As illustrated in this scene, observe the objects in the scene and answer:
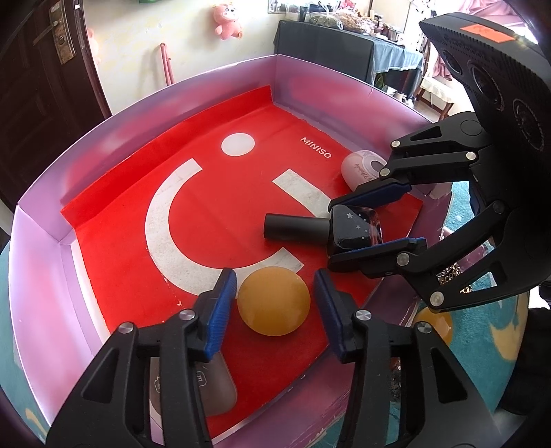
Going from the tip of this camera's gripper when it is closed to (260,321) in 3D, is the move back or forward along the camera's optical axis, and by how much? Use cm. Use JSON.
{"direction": "back", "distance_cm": 3.6}

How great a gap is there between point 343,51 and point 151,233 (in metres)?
1.193

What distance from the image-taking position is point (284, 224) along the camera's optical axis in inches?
5.10

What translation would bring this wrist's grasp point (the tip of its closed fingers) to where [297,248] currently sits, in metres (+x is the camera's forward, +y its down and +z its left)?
(0.006, -0.016, -0.016)

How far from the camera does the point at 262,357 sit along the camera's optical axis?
0.322ft

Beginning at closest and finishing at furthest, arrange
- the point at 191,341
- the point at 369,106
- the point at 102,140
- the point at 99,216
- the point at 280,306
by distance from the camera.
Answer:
the point at 191,341 < the point at 280,306 < the point at 102,140 < the point at 99,216 < the point at 369,106

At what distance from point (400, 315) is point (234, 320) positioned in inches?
3.53

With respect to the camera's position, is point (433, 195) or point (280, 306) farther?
point (433, 195)

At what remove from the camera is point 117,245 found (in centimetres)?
13.1

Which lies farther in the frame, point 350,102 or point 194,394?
point 350,102

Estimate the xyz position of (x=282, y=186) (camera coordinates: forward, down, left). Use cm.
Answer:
(16.5, -2.6, -0.7)

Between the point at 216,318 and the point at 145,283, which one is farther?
the point at 145,283

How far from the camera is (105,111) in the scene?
0.506 metres

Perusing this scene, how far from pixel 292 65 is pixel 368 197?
0.169 metres

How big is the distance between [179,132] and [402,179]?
18.3 centimetres

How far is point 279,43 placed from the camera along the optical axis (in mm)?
1021

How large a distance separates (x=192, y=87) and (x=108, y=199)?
0.124 meters

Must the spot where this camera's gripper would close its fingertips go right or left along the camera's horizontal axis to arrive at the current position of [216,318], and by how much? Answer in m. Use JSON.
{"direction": "left", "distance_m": 0.023}

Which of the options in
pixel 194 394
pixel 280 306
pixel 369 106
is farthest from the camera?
pixel 369 106

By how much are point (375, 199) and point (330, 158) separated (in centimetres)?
7.1

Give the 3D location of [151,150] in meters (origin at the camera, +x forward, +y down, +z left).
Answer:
(0.157, -0.061, 0.106)

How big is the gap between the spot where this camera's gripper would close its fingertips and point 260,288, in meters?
0.028

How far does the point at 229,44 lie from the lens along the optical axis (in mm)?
865

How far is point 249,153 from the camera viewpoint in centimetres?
18.3

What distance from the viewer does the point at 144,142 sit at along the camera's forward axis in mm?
151

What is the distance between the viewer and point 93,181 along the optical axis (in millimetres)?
130

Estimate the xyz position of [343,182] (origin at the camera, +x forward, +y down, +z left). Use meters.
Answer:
(0.168, -0.032, -0.059)
